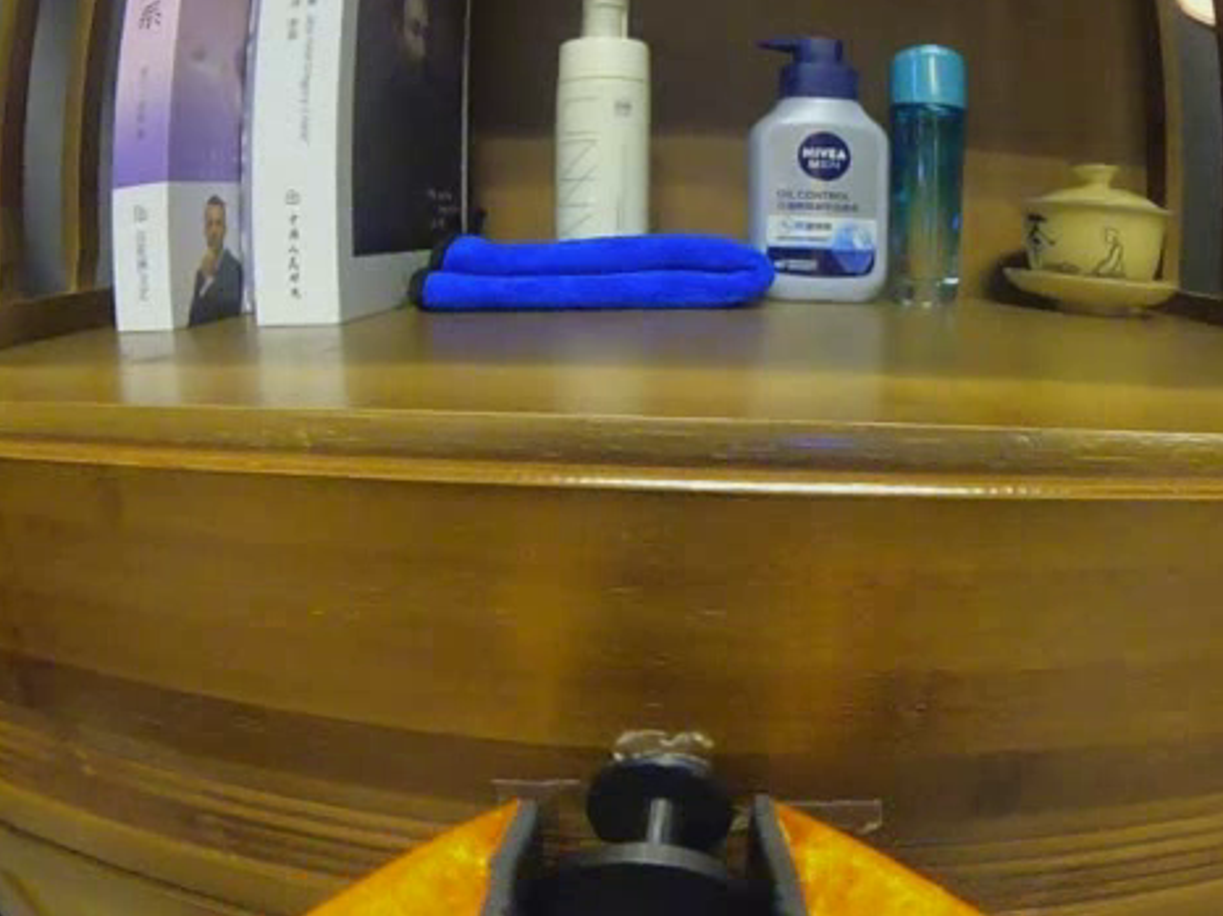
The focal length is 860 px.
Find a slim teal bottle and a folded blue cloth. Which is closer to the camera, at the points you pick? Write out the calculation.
Slim teal bottle: at (925, 169), depth ~ 35.7 cm
Folded blue cloth: at (597, 271), depth ~ 31.5 cm
Comparison: 31.5 < 35.7
Closer: folded blue cloth
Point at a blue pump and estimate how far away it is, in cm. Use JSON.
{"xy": [820, 177], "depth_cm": 34.1}
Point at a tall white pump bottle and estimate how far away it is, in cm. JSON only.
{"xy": [602, 98], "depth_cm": 34.6}
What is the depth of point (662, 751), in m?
0.135
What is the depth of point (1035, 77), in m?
0.419
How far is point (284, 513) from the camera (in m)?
0.137
